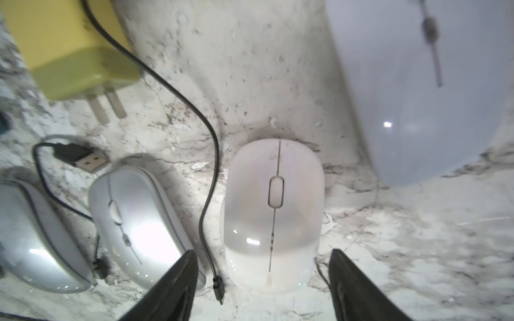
Prompt: Which of the lavender mouse at x=416, y=96 or the white mouse at x=273, y=214 would a right-to-left scan of the image pass over first?
a: the lavender mouse b: the white mouse
Response: a

Prompt: From the camera's view, does putting your hand on the right side of the white mouse at x=273, y=214 and pushing move the white mouse at x=273, y=214 toward the lavender mouse at x=416, y=96?
a: no b: yes
Response: a

